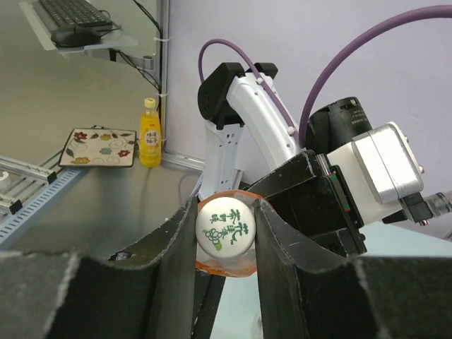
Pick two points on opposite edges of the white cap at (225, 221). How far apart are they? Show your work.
Physical size ≈ 2.9 cm
Endpoints: (225, 197), (225, 258)
Apparent size = 258 − 197 = 61 px
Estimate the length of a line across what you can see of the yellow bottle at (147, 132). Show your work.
Physical size ≈ 5.9 cm
Endpoints: (140, 132), (160, 132)
Apparent size = 160 − 140 = 20 px
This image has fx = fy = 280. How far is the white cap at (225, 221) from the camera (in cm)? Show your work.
Depth = focal length × physical size / apparent size = 280 × 2.9 / 61 = 13.3 cm
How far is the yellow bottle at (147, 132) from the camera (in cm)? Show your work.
Depth = focal length × physical size / apparent size = 280 × 5.9 / 20 = 82.6 cm
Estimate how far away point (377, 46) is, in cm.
65.5
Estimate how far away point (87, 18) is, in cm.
69.4
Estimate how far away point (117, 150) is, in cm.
90.1
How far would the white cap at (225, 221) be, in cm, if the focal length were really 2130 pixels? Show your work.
Depth = focal length × physical size / apparent size = 2130 × 2.9 / 61 = 101.3 cm
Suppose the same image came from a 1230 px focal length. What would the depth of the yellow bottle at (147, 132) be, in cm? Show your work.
Depth = focal length × physical size / apparent size = 1230 × 5.9 / 20 = 362.9 cm
